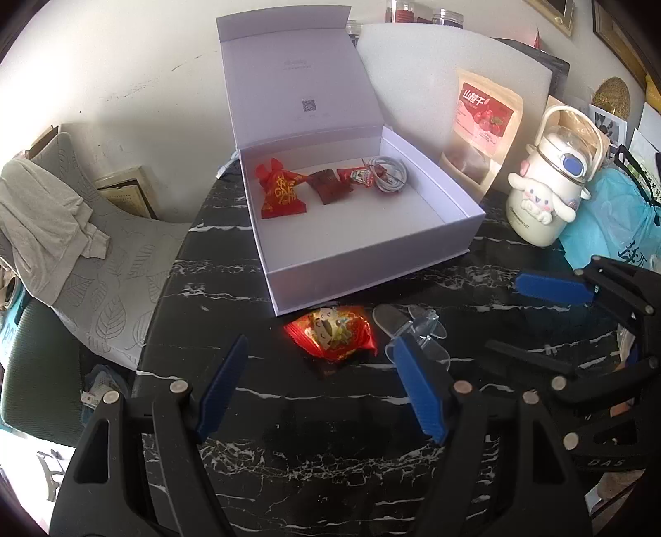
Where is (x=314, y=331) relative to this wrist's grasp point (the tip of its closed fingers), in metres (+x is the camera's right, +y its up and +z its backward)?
(-0.005, -0.013, -0.047)

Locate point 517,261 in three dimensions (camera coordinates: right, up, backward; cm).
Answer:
(24.5, 0.4, -25.0)

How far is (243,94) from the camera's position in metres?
0.293

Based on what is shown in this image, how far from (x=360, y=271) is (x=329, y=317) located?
5.1cm

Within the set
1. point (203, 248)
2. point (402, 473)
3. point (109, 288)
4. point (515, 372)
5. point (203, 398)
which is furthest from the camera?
point (109, 288)

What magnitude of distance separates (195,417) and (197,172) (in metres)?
0.775

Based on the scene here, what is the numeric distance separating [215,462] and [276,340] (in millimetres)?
120

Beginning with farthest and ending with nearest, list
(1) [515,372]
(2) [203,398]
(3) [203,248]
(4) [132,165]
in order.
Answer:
(4) [132,165], (3) [203,248], (1) [515,372], (2) [203,398]

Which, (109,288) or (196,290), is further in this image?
(109,288)

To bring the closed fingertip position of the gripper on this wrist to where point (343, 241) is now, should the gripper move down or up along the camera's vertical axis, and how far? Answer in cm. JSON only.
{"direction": "up", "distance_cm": 6.0}

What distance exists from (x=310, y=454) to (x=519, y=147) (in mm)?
422

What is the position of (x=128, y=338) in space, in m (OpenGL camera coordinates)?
(-0.483, -0.186, -0.480)

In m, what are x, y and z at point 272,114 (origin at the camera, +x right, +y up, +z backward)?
(-0.068, 0.209, -0.305)

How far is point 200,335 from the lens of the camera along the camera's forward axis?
0.208 m

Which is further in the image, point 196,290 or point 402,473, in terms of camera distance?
point 196,290

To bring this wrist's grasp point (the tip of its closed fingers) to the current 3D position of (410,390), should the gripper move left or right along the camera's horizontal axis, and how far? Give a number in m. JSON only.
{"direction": "right", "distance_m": 0.035}

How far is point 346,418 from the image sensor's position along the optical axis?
6.50 inches

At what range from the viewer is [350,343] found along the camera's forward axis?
0.584ft

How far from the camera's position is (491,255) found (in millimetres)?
256

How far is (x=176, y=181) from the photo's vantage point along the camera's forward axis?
0.697 meters

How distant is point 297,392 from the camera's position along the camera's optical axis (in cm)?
17.8

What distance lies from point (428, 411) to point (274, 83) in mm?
405

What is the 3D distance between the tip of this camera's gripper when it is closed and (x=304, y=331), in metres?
0.053

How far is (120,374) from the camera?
23.60 inches

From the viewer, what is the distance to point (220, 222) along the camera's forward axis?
0.300 metres

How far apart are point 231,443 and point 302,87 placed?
43.1cm
